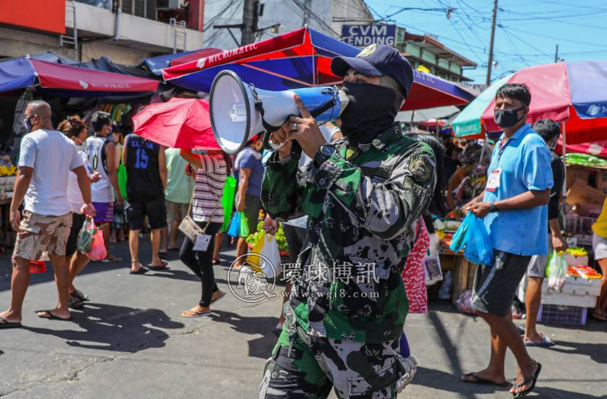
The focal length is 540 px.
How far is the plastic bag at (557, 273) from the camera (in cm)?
518.0
